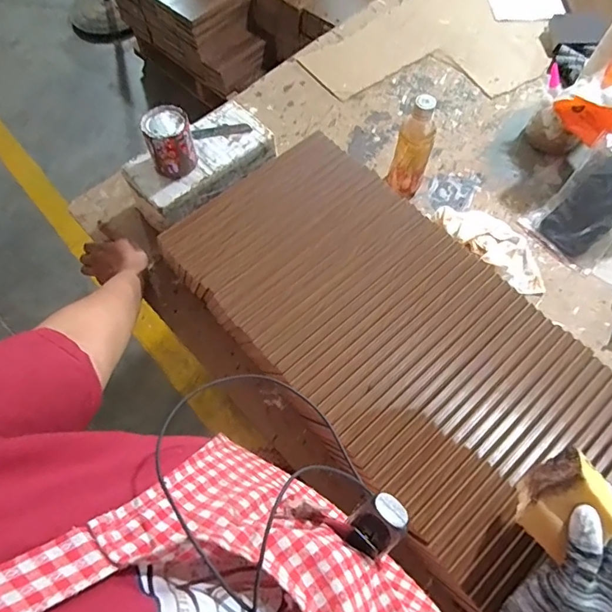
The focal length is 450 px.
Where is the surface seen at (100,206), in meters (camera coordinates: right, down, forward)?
(-0.363, -0.176, 0.792)

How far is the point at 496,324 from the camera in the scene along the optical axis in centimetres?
55.2

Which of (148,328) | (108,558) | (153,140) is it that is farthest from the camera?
(148,328)

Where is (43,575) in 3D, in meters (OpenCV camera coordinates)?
(-0.101, 0.104, 0.172)

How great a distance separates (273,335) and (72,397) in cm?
24.6

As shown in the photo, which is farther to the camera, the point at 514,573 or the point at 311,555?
the point at 514,573

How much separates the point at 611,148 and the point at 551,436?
1.595 ft

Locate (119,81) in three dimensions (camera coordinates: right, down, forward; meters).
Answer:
(-0.949, -1.141, 2.283)

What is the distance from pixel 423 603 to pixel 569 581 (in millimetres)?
178

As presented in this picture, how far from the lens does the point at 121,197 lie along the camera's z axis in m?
0.784

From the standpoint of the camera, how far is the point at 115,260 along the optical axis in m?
0.673

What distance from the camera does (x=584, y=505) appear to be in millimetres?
368

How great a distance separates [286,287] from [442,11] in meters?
0.795

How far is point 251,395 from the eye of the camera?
0.627m

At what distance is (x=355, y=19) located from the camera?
3.129ft

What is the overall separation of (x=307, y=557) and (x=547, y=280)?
2.111 ft

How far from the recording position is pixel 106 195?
2.590 ft

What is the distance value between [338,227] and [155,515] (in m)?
0.457

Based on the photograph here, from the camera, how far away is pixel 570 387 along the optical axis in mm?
515

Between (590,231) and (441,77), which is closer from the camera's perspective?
(590,231)

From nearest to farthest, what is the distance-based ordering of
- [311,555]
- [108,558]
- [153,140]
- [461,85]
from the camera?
[108,558]
[311,555]
[153,140]
[461,85]

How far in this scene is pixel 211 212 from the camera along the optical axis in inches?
24.77

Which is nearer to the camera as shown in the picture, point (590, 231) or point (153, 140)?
point (153, 140)
